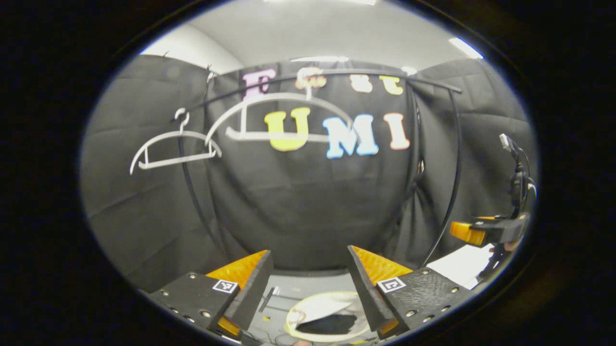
- For this image, determine the depth of the point at (327, 273).
A. 1849 millimeters
B. 1016 millimeters
- B
- Range to the point at (281, 156)?
A. 283 millimeters
B. 1900 millimeters
C. 533 millimeters
D. 1007 millimeters
- D
- For this image, determine the depth of the point at (358, 94).
A. 914 millimeters
B. 7001 millimeters
C. 1801 millimeters
D. 3551 millimeters
- A
